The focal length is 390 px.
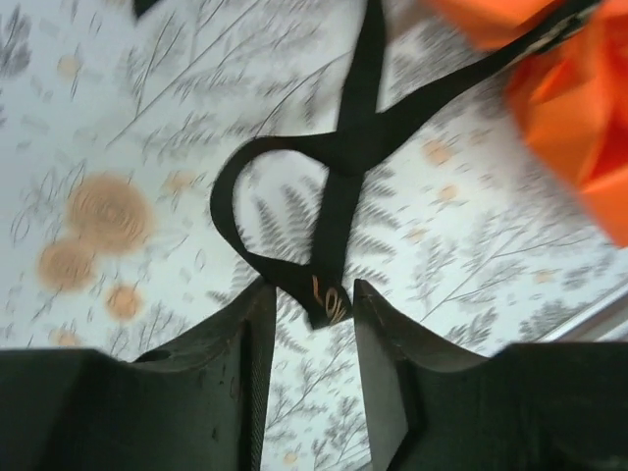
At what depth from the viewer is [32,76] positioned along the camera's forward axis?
0.193 metres

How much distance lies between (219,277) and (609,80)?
21.6 centimetres

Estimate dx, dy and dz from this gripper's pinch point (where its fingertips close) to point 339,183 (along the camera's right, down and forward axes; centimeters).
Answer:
(1.6, -5.0, 7.9)

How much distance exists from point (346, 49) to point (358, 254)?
0.119 m

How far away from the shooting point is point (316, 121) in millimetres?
215

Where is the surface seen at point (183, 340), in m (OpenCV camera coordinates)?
(-0.029, 0.024, 0.087)

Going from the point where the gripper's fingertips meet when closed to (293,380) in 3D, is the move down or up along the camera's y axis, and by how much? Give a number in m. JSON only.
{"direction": "down", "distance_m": 0.082}

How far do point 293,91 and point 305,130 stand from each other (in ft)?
0.071

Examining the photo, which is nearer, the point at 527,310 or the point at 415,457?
the point at 415,457

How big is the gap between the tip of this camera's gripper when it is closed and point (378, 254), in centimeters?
10.5

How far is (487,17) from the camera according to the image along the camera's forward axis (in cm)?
15.5

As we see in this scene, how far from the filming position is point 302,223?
233 millimetres

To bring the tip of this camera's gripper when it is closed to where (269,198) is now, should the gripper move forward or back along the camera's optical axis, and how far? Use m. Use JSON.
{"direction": "forward", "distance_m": 0.077}

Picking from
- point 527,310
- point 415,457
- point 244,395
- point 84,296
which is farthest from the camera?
point 527,310

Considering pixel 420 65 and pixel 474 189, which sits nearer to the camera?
pixel 420 65

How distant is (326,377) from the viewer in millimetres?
270

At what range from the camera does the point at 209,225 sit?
0.745ft

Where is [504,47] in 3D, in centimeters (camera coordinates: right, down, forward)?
(8.9, -8.6, 17.4)

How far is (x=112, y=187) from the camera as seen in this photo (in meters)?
0.214

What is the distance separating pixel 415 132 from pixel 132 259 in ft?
0.600

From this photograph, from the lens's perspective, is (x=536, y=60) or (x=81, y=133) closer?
(x=536, y=60)

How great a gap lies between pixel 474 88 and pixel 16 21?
0.787 ft

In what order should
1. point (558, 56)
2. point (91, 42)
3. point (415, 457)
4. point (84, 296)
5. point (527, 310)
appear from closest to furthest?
point (415, 457)
point (558, 56)
point (91, 42)
point (84, 296)
point (527, 310)

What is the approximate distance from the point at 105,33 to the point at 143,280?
0.135 metres

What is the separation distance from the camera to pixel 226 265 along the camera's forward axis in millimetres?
236

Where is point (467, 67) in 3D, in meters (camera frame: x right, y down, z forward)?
(0.085, -0.092, 0.207)

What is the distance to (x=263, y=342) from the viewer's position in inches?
4.71
